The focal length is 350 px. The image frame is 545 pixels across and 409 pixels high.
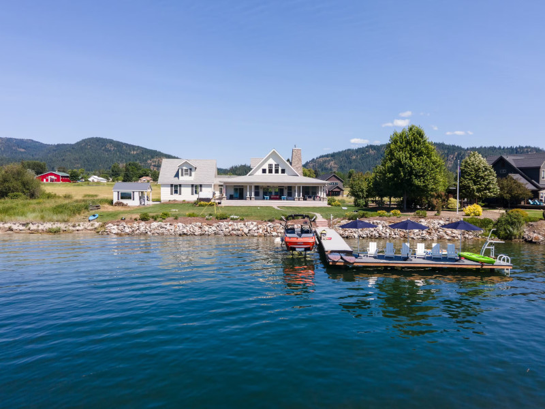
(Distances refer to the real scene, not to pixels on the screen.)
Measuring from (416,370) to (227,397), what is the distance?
5.32 meters

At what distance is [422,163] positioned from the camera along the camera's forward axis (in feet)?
147

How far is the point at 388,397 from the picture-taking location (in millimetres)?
8523

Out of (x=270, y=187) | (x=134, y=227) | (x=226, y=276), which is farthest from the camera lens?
(x=270, y=187)

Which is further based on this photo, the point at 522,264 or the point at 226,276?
the point at 522,264

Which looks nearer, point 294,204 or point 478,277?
point 478,277

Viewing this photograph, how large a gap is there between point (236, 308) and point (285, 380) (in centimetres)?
571

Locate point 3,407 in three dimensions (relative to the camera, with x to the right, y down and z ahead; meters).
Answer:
(-6.21, 4.69, 8.09)

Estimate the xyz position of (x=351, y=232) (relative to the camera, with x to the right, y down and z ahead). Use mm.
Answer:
(8432, 3004, 37250)

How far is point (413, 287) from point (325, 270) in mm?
5623

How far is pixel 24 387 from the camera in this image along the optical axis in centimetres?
895

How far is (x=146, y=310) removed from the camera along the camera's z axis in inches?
565

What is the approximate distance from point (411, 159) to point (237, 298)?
121 ft

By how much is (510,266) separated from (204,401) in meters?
20.8

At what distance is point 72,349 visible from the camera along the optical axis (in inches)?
434

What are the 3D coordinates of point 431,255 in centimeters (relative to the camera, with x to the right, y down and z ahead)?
(1036, 331, 2284)

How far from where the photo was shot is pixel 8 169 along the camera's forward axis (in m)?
57.0

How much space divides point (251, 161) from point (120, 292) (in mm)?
51702

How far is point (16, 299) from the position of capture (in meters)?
15.8

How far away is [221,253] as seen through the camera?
26844 millimetres

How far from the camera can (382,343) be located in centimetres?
1156

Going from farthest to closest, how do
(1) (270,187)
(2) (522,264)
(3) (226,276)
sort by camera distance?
(1) (270,187) → (2) (522,264) → (3) (226,276)

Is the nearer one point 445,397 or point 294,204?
point 445,397
